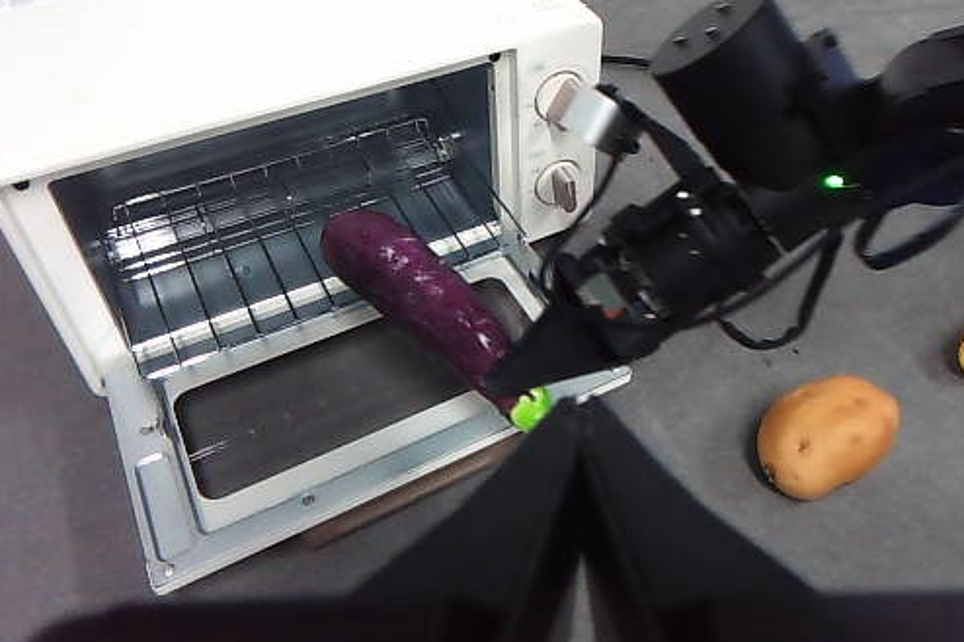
Prompt: Sideways distance, fingertips to the purple eggplant @ (x=410, y=289)?
A. right 0.103 meters B. left 0.103 meters
Response: B

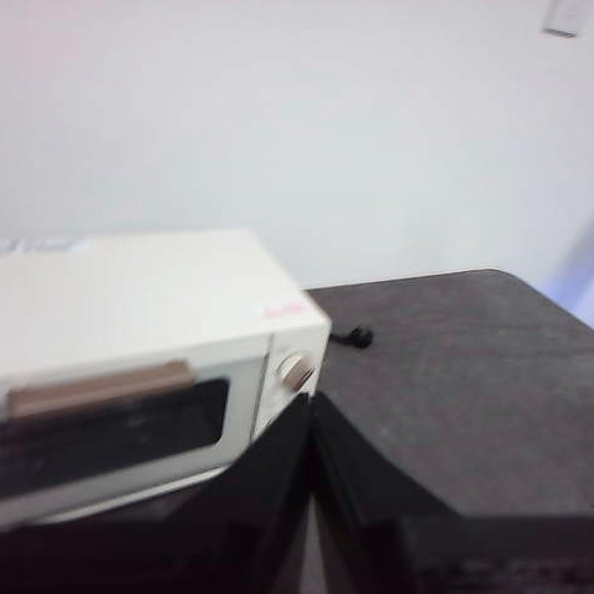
Prompt: Sideways distance, fingertips to the oven @ (x=92, y=373)?
A. left 0.169 meters B. right 0.169 meters
Response: A

